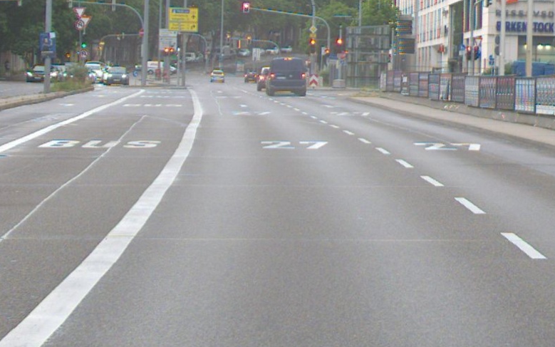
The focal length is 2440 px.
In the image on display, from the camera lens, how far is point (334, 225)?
22.4 meters

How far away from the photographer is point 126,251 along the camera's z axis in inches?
764

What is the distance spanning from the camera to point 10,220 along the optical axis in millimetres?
23045

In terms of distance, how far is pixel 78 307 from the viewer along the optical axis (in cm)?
1517

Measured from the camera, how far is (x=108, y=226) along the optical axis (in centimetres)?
2212

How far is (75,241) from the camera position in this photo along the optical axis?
66.4ft

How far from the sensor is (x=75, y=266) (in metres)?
17.9
